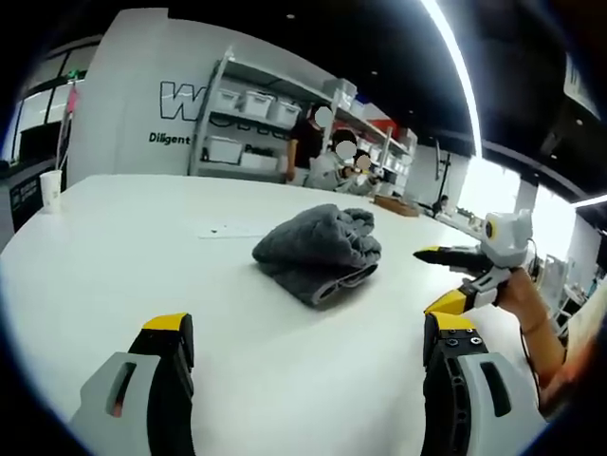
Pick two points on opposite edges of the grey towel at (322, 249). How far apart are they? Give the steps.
Actual size ≈ 11.8 cm
Edge pixels: (295, 216), (354, 286)
Apparent size = √((354 − 295)² + (286 − 216)²) = 92 px
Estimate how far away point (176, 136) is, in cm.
184.4
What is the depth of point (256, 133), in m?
2.49
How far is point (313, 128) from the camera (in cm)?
200.7
